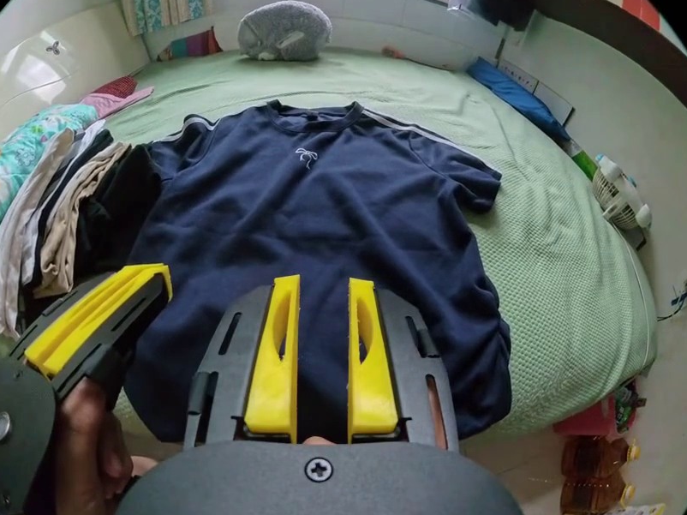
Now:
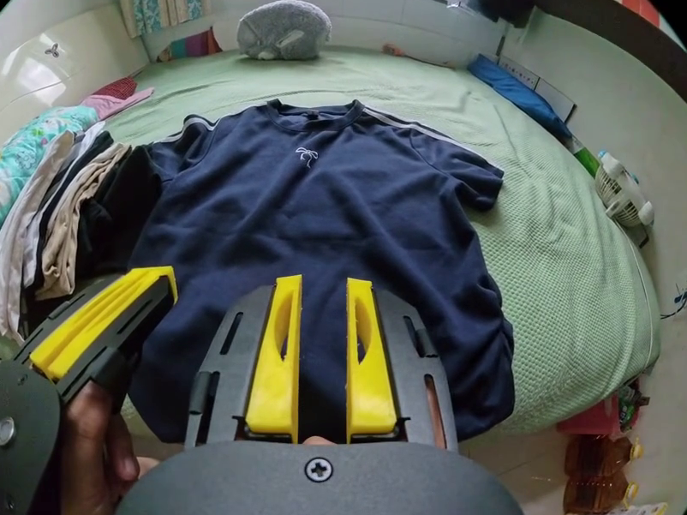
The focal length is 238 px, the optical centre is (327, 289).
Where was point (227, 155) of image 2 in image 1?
[226, 155]
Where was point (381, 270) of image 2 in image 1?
[379, 270]
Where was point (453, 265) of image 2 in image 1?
[451, 266]
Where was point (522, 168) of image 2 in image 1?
[519, 170]
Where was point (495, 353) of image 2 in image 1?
[492, 353]
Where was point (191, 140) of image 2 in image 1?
[191, 140]
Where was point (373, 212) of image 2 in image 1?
[370, 213]
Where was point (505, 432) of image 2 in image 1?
[502, 432]
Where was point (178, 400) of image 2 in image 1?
[176, 400]
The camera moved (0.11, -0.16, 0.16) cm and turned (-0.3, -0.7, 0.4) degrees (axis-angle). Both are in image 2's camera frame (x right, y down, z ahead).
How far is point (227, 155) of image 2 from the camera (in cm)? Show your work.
In image 1: (226, 155)
Lens distortion: too large to triangulate
Estimated depth: about 37.6 cm
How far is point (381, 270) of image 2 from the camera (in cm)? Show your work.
In image 1: (379, 270)
Lens distortion: small
Without the rotation = (379, 270) rotated by (0.3, 0.7, -0.4) degrees = (382, 268)
Shift in y = 268 - 270 = -2 px, too small to triangulate
Estimated depth: about 30.4 cm
